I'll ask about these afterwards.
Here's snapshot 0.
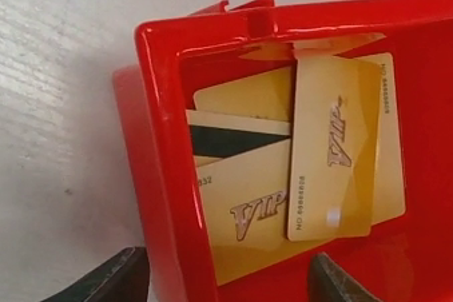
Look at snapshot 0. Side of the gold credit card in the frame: right.
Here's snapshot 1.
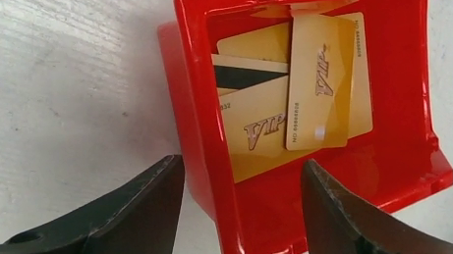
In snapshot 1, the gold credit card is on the right.
